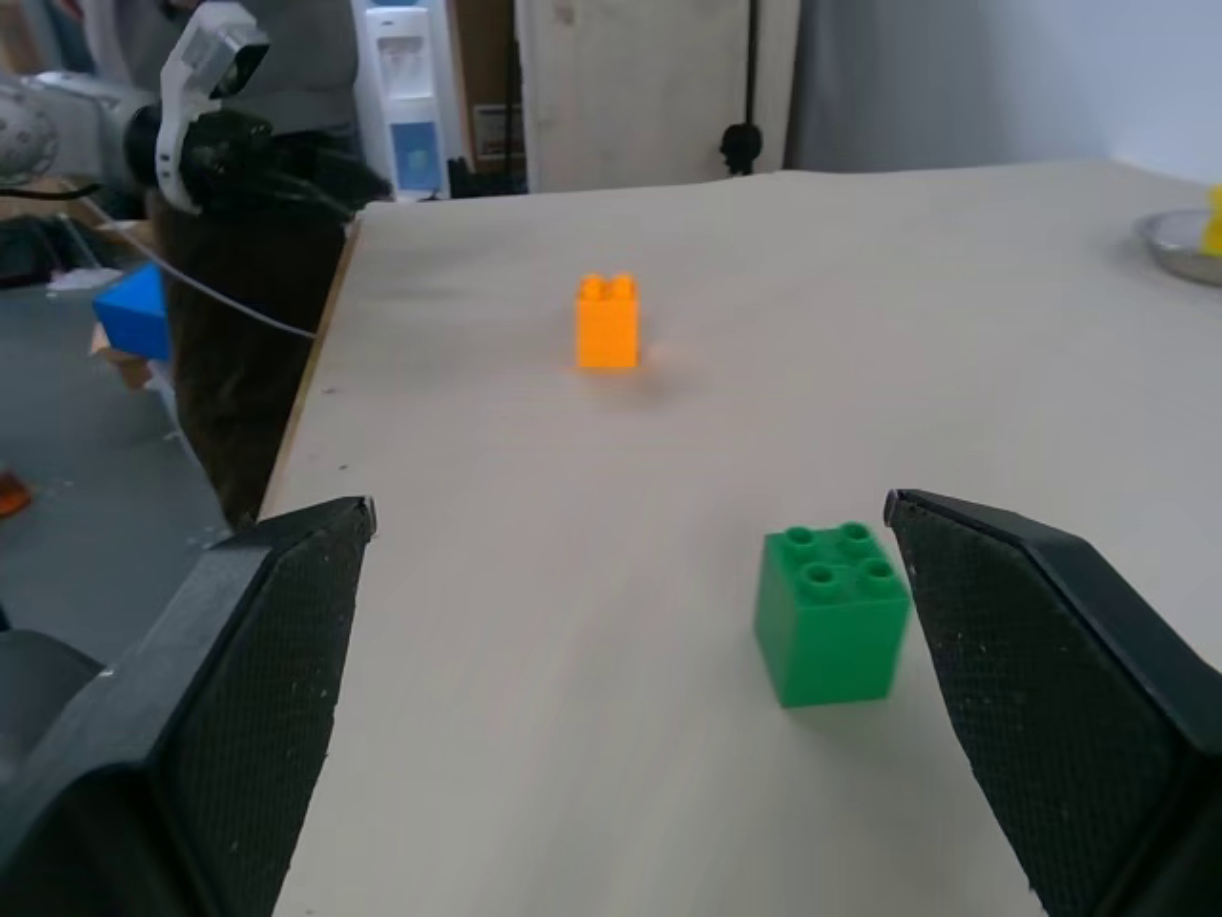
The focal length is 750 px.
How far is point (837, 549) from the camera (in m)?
0.216
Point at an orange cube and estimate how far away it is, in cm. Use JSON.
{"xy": [608, 319], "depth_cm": 38.0}
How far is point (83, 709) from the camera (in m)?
0.057
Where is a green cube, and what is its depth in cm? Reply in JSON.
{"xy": [831, 614], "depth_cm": 19.8}
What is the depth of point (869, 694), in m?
0.214
